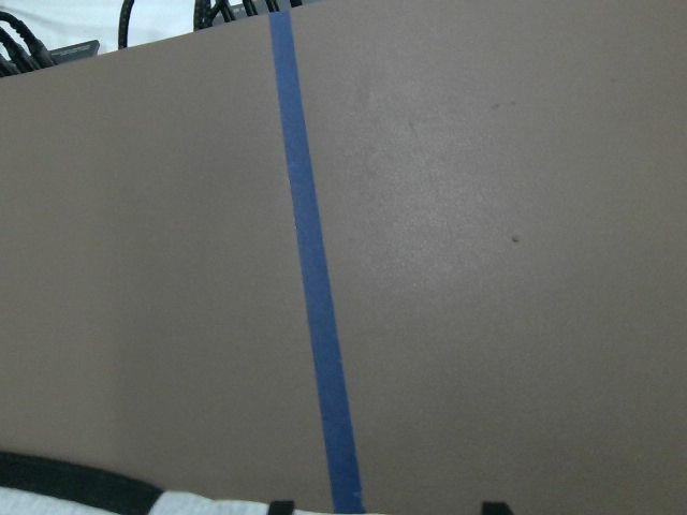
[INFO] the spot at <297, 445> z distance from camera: 17.1 centimetres.
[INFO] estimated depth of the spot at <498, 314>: 17.8 centimetres.
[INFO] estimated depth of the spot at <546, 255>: 18.3 centimetres.
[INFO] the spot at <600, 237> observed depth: 18.3 centimetres.
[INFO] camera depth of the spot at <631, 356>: 16.7 centimetres.
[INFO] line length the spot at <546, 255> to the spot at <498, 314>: 2.9 centimetres.
